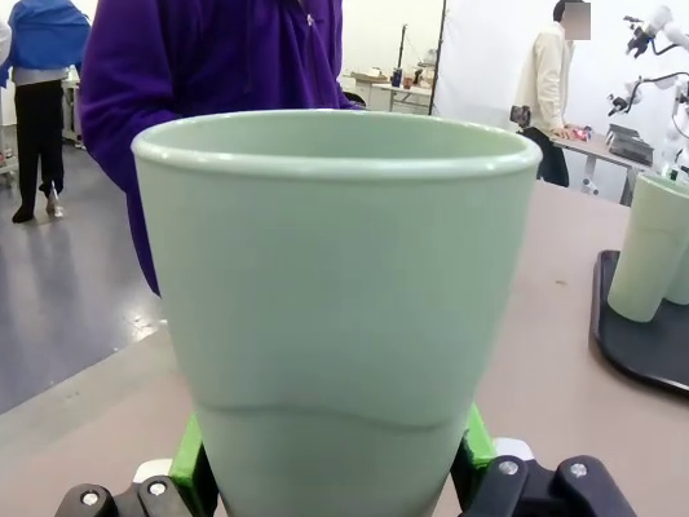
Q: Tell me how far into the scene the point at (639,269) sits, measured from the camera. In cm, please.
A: 44.8
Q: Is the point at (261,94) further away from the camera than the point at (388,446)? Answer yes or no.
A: yes
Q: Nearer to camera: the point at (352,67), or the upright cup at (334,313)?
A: upright cup at (334,313)
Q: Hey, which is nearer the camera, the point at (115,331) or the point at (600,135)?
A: point at (115,331)
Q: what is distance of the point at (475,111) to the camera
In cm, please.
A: 324.1
